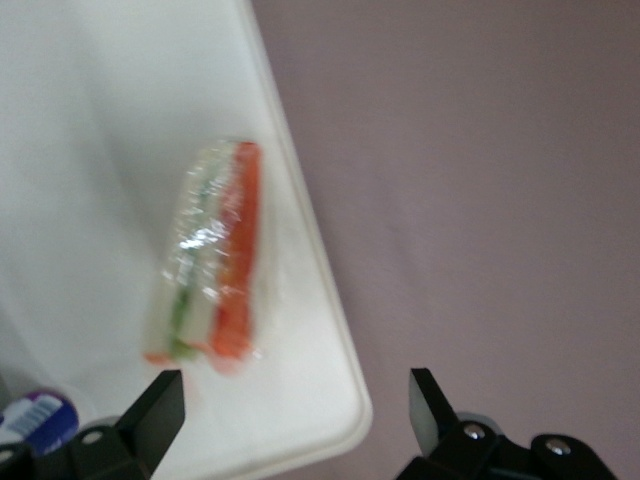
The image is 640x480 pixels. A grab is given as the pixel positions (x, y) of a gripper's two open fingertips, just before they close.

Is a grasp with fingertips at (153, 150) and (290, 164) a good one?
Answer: No

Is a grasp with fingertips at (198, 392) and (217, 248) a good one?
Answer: No

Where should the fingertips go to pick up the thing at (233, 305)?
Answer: [[131, 288], [281, 293]]

